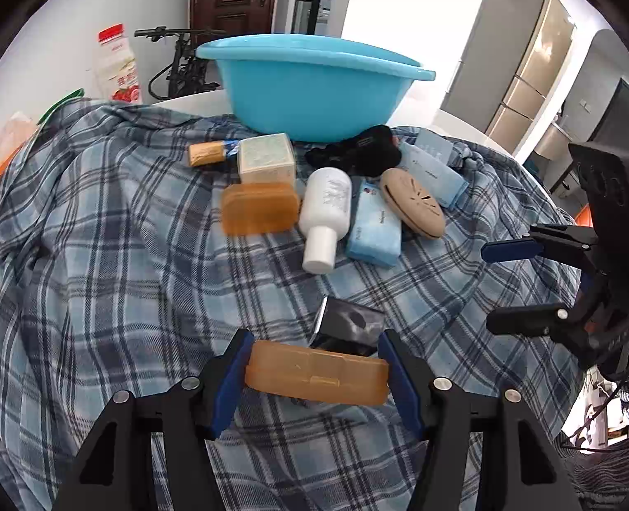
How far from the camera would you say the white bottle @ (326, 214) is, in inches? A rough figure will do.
~7 inches
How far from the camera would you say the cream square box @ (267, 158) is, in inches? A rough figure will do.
~7 inches
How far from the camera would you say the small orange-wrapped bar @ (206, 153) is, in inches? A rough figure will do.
~8 inches
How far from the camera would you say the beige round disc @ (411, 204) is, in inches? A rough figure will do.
~8 inches
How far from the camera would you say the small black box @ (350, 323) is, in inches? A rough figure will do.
~6 inches
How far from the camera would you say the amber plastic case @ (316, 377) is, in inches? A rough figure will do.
~3 inches
